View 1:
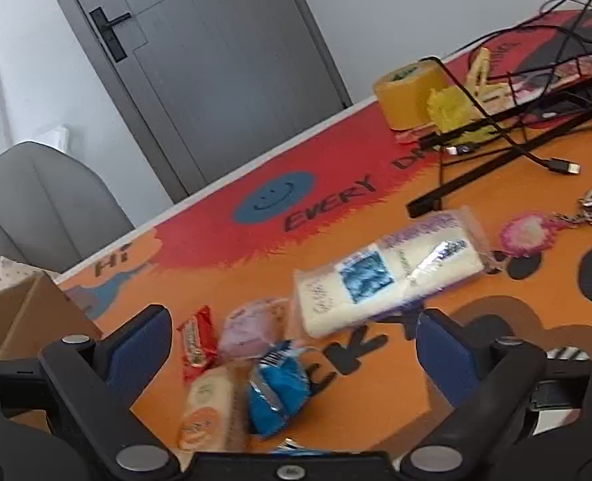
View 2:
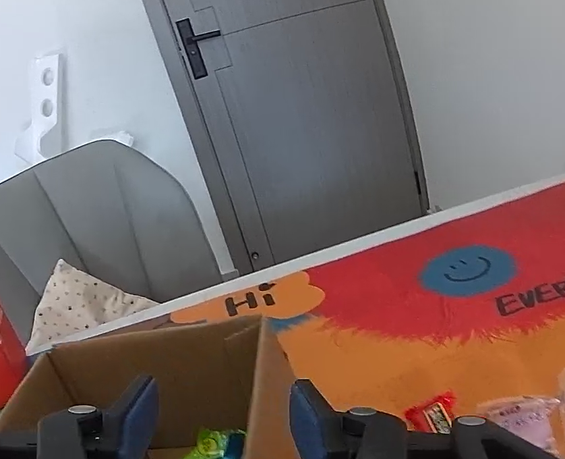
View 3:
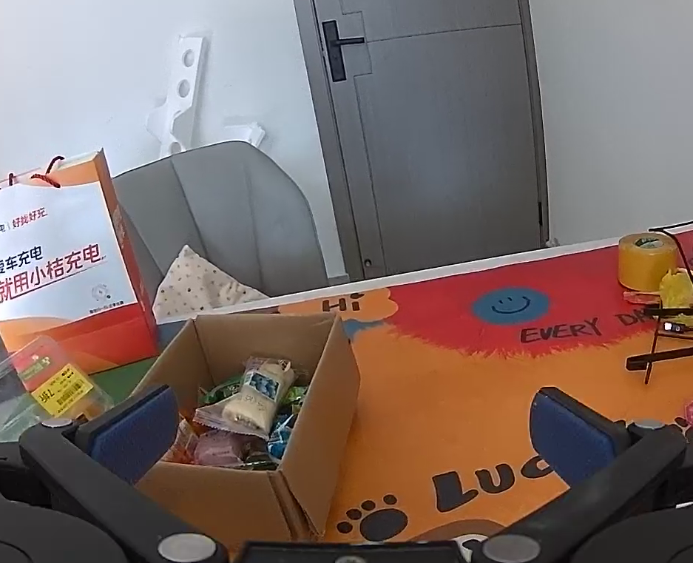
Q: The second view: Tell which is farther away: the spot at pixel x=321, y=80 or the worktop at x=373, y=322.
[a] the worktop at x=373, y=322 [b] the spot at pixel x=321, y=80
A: [b] the spot at pixel x=321, y=80
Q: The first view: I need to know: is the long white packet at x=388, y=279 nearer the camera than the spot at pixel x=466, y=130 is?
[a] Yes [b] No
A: [a] Yes
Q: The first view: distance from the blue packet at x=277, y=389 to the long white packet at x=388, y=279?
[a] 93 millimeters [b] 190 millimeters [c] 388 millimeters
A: [a] 93 millimeters
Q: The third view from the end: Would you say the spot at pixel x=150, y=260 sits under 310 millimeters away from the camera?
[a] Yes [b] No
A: [b] No
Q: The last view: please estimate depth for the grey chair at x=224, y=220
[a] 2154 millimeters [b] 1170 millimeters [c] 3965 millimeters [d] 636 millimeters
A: [b] 1170 millimeters
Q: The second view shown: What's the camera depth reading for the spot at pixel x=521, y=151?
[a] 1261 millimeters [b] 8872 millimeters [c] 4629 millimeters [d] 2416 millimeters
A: [a] 1261 millimeters
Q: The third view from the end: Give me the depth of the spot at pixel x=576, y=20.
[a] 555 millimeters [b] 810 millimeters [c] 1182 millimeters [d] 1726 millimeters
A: [a] 555 millimeters
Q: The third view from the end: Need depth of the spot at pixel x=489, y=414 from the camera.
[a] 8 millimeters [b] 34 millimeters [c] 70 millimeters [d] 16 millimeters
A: [c] 70 millimeters
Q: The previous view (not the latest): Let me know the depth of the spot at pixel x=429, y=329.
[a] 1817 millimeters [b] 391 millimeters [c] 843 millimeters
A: [b] 391 millimeters
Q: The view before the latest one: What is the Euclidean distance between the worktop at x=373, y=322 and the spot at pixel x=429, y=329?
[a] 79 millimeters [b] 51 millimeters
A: [b] 51 millimeters
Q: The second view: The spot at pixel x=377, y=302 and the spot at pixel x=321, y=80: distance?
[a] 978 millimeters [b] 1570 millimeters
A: [b] 1570 millimeters
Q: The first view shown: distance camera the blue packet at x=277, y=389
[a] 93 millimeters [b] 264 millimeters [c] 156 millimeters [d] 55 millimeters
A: [b] 264 millimeters
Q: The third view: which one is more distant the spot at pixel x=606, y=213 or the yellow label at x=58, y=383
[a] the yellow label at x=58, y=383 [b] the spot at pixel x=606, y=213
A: [b] the spot at pixel x=606, y=213
